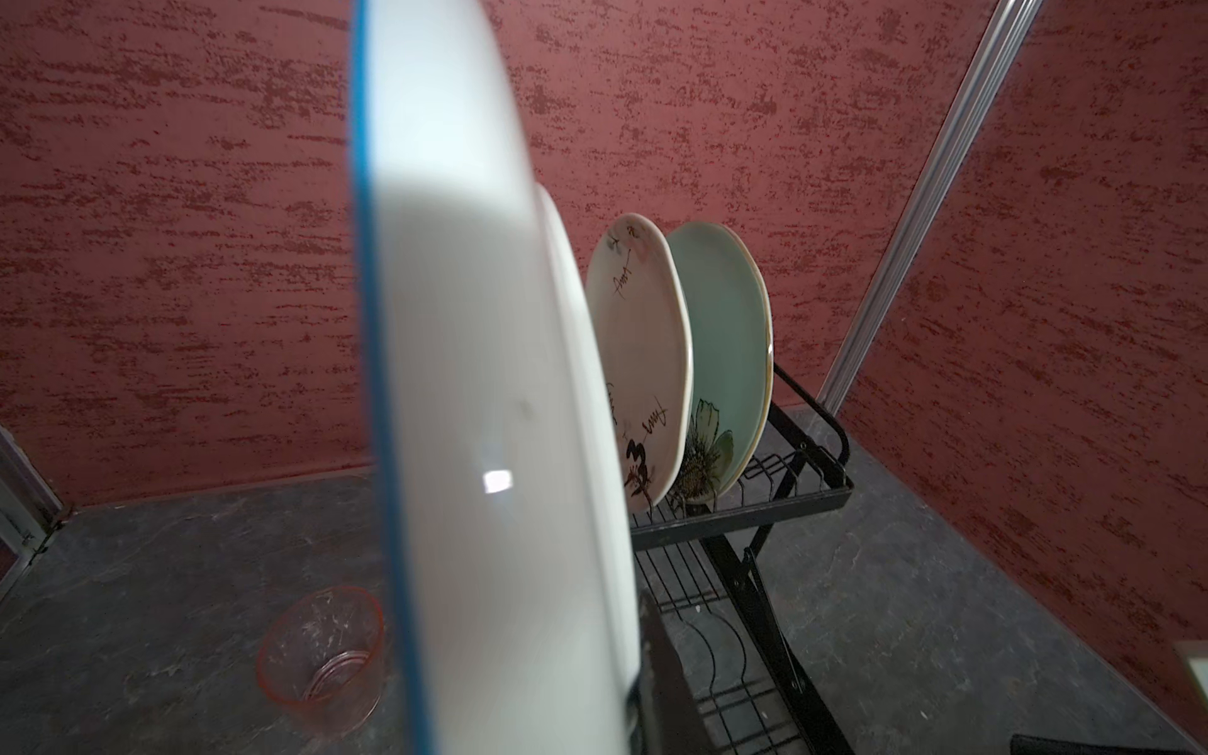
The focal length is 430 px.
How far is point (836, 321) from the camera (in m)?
0.797
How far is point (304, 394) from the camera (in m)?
0.525
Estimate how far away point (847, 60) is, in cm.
53.5
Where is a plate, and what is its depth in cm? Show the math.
Position in the image: (740, 292)
Edges: (718, 225), (723, 492)
Size in pixels = sqrt((723 - 718)^2 + (492 - 225)^2) = 267 px
Physical size ≈ 16.1 cm
Depth = focal length * physical size / size in pixels = 430 * 16.1 / 267 = 25.9 cm
